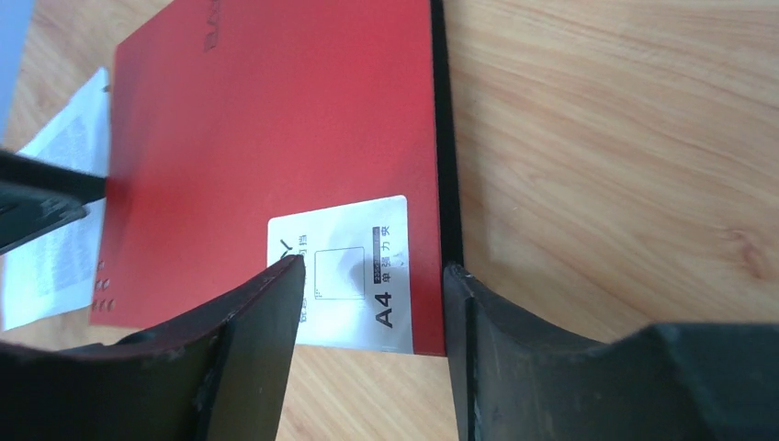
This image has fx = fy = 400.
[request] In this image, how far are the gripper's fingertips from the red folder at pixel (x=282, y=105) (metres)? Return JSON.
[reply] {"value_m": 0.100}
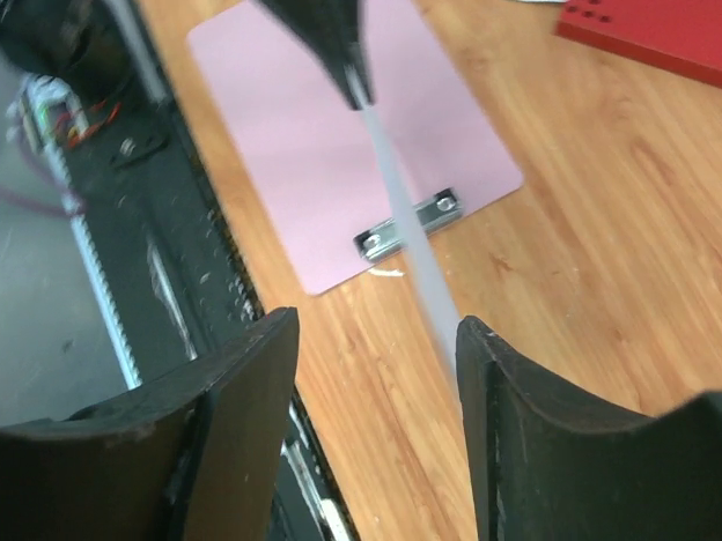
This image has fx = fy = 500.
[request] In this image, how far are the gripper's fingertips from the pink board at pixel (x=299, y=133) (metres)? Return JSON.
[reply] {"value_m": 0.362}
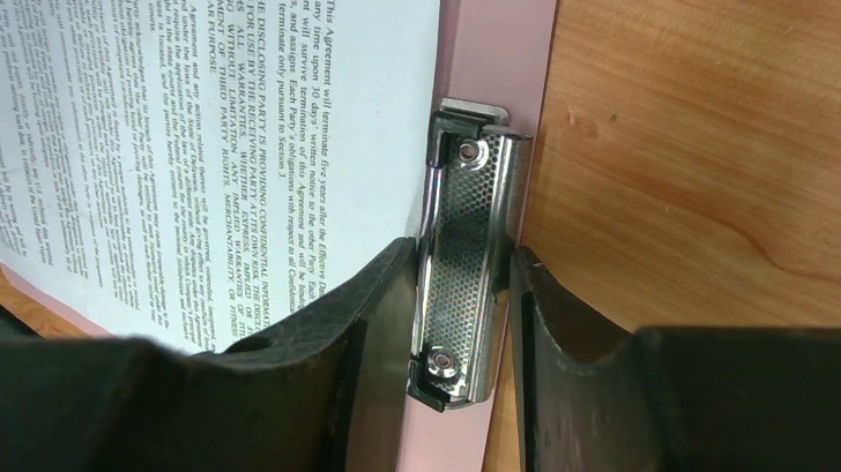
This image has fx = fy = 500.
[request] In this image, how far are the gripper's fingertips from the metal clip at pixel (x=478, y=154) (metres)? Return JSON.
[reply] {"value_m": 0.032}
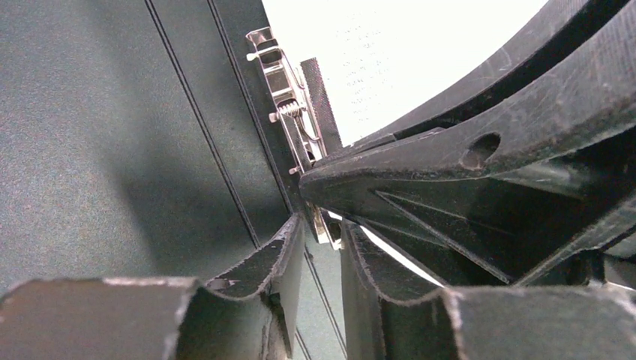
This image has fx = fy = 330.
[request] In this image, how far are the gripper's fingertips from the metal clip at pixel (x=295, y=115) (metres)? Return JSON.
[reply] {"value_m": 0.049}
